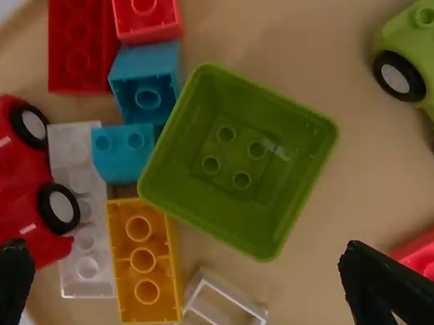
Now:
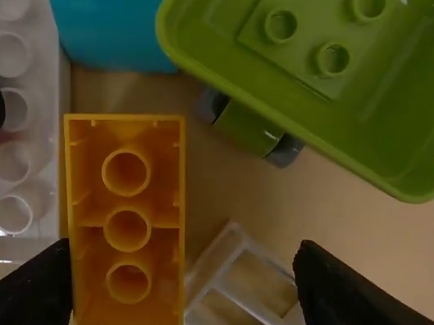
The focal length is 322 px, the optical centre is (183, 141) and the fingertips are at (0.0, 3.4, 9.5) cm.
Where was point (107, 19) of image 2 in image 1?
[122, 170]
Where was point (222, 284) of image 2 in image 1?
[195, 306]
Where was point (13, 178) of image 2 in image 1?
[87, 247]
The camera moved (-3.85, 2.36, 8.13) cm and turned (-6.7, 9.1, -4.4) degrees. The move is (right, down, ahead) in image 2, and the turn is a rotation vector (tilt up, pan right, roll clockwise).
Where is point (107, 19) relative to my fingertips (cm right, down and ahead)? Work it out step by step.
Match in image 1: (122, 170)
Lens distortion: small
Corrected for the turn = (122, 170) rotated by (6.7, -9.1, 4.4) degrees = (66, 126)
Parallax in y = 126 - 19 = 107 px
Pixels from centre = 126 - 141 = -15 px
Depth = (focal length * move down - pixels from centre * move ahead) / parallax = (322 * 2.36 - (-15) * 8.13) / 107 = (759.92 - (-121.95)) / 107 = 881.87 / 107 = 8.2 cm
Right of the camera = (x - centre x) * depth / focal length = (107 - 183) * 8.2 / 322 = -1.9 cm
Down from the camera = (y - centre y) * depth / focal length = (19 - 141) * 8.2 / 322 = -3.1 cm
From the fingertips = (right, down, depth) - fingertips = (-1.9, -3.1, 8.2) - (0.0, 3.4, 9.5) = (-1.9, -6.5, -1.3) cm
Between the fingers? no
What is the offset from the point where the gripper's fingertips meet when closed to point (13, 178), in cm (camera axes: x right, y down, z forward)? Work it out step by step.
Match in image 1: (87, 247)
Lens distortion: small, but the shift is too small to rely on once the turn is undone
Depth: about 10.1 cm
Right of the camera = (x - centre x) * depth / focal length = (13 - 183) * 10.1 / 322 = -5.3 cm
Down from the camera = (y - centre y) * depth / focal length = (178 - 141) * 10.1 / 322 = 1.2 cm
From the fingertips = (right, down, depth) - fingertips = (-5.3, 1.2, 10.1) - (0.0, 3.4, 9.5) = (-5.3, -2.2, 0.6) cm
Between the fingers? no
